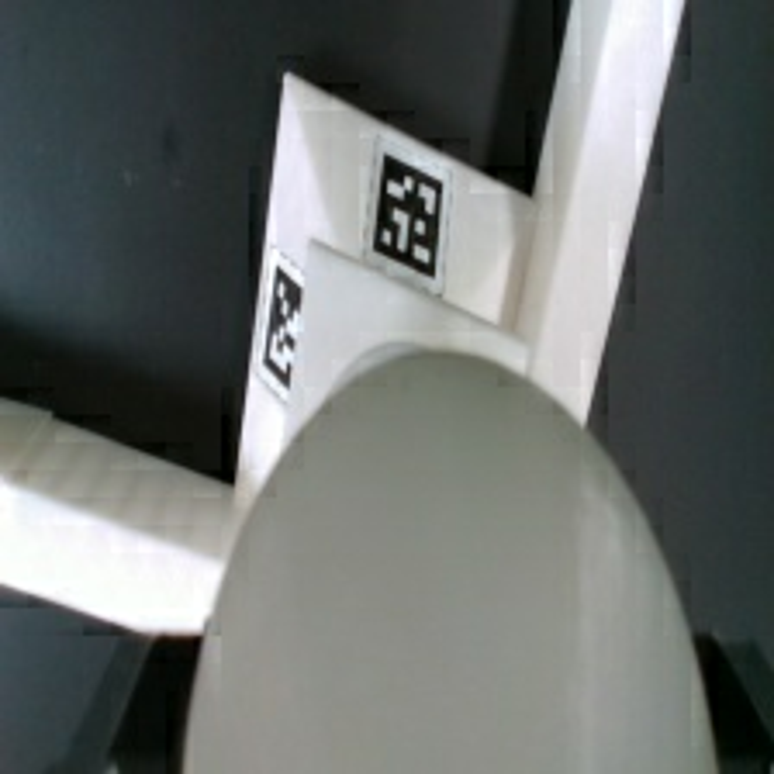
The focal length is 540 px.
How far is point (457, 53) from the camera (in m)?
0.179
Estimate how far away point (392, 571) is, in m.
0.066
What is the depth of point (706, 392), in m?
0.208
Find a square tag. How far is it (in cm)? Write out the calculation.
Pixel: (406, 229)
Edges: (372, 214), (447, 220)
Apparent size = sqrt((447 - 372)^2 + (220 - 214)^2) = 75 px
Physical size ≈ 2.4 cm
Distance = focal length * physical size / apparent size = 540 * 2.4 / 75 = 17.3 cm
